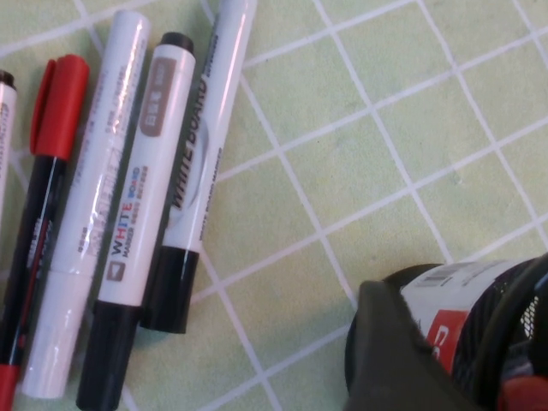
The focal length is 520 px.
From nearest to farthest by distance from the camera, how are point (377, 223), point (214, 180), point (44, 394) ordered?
1. point (44, 394)
2. point (214, 180)
3. point (377, 223)

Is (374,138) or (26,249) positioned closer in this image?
(26,249)

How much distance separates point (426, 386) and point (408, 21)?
20.8 centimetres

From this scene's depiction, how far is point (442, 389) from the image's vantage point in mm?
69

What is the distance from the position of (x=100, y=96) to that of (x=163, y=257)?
64mm

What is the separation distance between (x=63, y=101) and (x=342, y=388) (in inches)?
6.04

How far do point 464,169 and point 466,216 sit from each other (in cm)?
2.1

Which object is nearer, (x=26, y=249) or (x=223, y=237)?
(x=26, y=249)

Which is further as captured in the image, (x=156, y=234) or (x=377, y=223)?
(x=377, y=223)

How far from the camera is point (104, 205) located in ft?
0.619

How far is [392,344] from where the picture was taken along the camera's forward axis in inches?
3.31

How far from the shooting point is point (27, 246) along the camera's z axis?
18.4 cm

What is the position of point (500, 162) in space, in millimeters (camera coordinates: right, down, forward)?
(106, -23, 238)

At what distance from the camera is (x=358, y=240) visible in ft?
0.719

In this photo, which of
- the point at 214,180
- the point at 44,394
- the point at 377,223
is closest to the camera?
the point at 44,394

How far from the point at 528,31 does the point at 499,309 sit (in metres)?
0.188

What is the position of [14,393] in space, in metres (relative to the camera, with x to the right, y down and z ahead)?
(-0.088, 0.063, 0.181)

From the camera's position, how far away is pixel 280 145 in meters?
0.219

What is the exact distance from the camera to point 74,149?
200 millimetres

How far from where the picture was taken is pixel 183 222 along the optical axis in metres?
0.192

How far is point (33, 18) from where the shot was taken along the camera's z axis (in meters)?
0.206

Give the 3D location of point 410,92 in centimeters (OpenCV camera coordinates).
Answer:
(6.4, -5.4, 23.5)

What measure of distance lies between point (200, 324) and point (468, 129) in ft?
0.483
